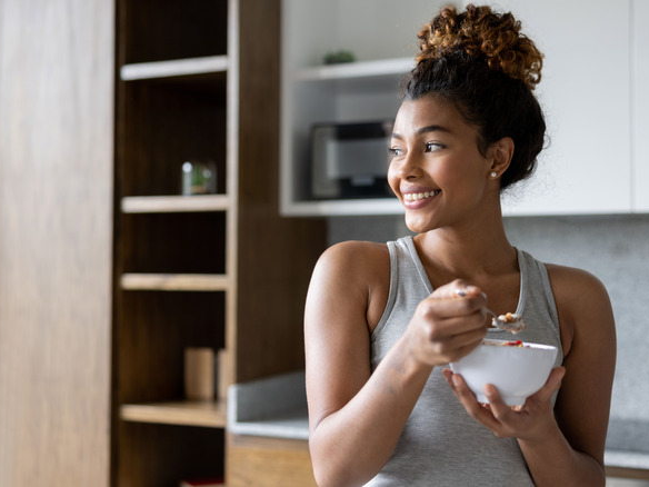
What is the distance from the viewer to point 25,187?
2.43 metres

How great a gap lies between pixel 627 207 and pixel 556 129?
0.25 metres

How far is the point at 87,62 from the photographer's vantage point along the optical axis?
2381 mm

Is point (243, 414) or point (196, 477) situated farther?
point (196, 477)

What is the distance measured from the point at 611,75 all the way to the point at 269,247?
997 mm

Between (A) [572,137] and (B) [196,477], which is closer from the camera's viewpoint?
(A) [572,137]

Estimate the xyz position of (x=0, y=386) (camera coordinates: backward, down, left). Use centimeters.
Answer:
(-243, 40, 90)

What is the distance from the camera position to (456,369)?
3.03ft

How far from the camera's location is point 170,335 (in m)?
2.54

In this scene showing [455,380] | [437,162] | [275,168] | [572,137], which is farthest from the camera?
[275,168]

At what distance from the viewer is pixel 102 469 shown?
91.2 inches

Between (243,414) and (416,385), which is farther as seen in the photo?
(243,414)

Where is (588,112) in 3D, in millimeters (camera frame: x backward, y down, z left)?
(-1993, -309, -625)

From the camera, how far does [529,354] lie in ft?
2.91

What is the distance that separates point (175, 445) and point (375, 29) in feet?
4.47

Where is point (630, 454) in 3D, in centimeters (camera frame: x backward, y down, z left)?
(-177, 45, -65)

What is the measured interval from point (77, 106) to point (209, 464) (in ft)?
3.79

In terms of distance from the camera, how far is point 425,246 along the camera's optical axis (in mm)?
1211

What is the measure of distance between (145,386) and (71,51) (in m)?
0.95

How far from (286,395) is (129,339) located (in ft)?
1.51

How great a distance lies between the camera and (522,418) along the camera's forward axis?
940mm

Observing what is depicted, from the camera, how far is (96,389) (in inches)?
91.9

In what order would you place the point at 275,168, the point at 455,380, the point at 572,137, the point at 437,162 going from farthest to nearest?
the point at 275,168 → the point at 572,137 → the point at 437,162 → the point at 455,380
